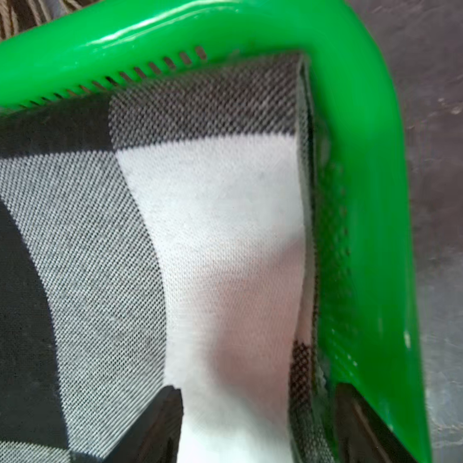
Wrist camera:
1. How much approach distance remains between the fingertips and the basket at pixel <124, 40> in centimetres? Number only.
6.7
2. how far forward must the claw go to be level with the cloth at pixel <89, 247>
Use centimetres. Number only.
5.7
3. Using the camera on my hand, how far up or down is the basket from where I point in centimetres? Number only. Count up as positive.
10.6
4. what's the in-plane offset to the cloth at pixel <89, 247> from the tool tip's line
Use centimetres. Number only. Use signs: + is left and up.
8.1, 2.7
5. So is the basket left of the fingers, or right of them?
left
